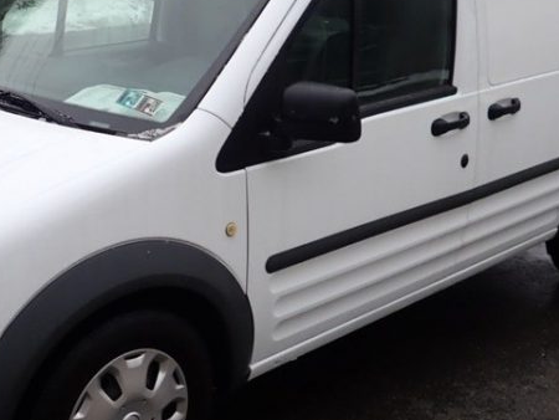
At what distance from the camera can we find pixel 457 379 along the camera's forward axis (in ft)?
13.2

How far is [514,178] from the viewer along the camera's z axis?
405 cm

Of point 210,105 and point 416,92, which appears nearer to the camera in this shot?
point 210,105

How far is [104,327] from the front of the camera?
8.66ft

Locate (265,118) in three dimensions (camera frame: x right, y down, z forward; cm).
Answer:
(-4, -28, 292)

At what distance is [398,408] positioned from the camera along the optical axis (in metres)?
3.75

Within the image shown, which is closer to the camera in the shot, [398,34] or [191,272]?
[191,272]

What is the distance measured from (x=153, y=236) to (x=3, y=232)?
464 millimetres

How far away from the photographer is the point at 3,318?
240 centimetres

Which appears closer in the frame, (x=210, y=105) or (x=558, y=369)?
(x=210, y=105)

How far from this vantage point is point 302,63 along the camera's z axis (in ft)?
10.1

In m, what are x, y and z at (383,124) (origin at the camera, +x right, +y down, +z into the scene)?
(0.35, -0.29, 3.32)

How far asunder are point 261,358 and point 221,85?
91 centimetres

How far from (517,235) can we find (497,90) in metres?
0.72

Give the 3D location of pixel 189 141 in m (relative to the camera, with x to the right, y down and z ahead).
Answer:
(-0.26, -0.20, 2.76)

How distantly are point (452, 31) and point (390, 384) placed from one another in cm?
140

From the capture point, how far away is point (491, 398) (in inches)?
152

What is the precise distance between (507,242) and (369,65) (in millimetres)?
1232

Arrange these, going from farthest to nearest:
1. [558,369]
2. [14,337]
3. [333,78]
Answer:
[558,369]
[333,78]
[14,337]

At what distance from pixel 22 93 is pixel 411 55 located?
1.38 m

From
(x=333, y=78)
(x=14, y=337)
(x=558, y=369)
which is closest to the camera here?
(x=14, y=337)

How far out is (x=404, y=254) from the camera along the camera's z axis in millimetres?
3580

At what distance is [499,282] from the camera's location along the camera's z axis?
5.13 metres
